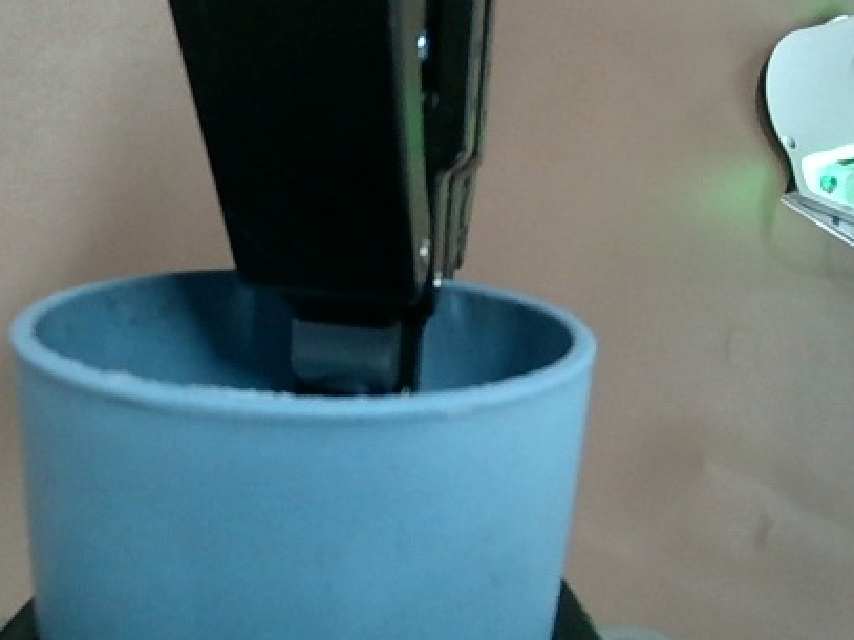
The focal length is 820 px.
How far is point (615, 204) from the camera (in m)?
0.629
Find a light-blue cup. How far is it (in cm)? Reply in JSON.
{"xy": [296, 586], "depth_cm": 9.2}
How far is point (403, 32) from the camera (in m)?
0.110
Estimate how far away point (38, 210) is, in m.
0.470
